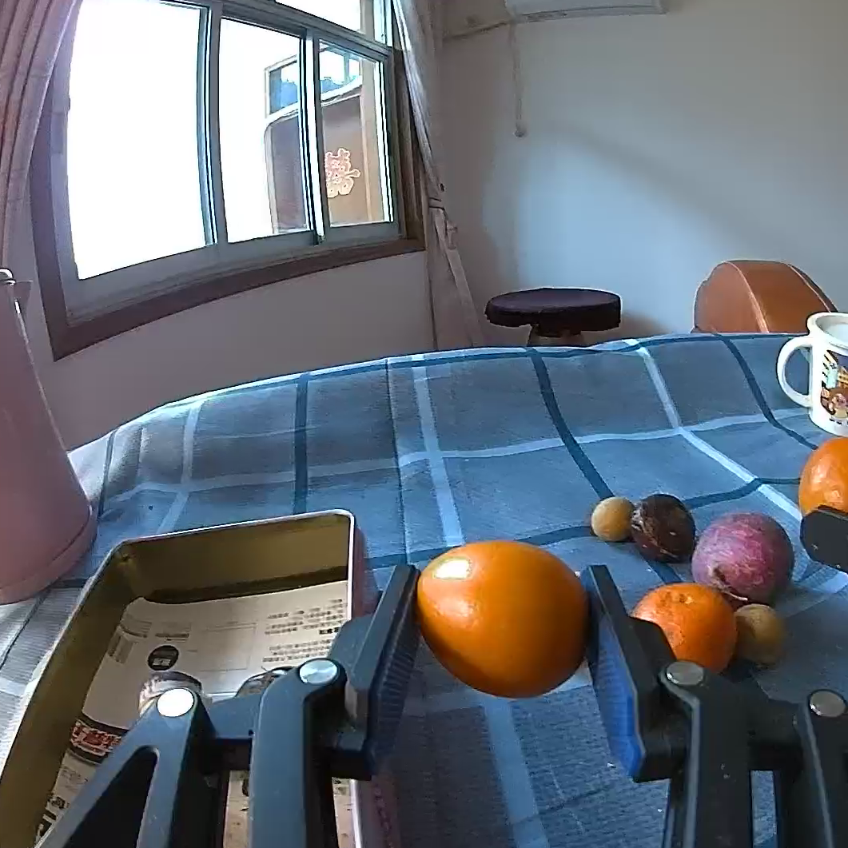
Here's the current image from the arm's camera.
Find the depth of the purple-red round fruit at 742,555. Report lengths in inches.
Its depth is about 7.7 inches.
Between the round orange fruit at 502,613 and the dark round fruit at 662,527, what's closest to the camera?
It's the round orange fruit.
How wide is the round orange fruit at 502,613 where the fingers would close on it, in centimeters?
3.6 centimeters wide.
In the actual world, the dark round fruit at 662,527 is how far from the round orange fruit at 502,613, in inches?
Close to 7.3 inches.
